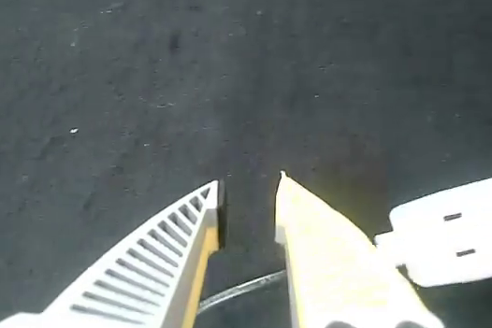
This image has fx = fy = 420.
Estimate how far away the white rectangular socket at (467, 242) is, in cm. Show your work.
Real size ≈ 3.0 cm
Edge pixels: (456, 187), (476, 280)
Size in the image = sqrt((476 - 456)^2 + (280 - 187)^2) = 95 px
Depth = focal length * real size / size in the image = 420 * 3.0 / 95 = 13.3 cm
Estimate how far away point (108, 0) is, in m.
0.215
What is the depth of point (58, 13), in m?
0.221
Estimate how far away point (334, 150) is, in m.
0.172
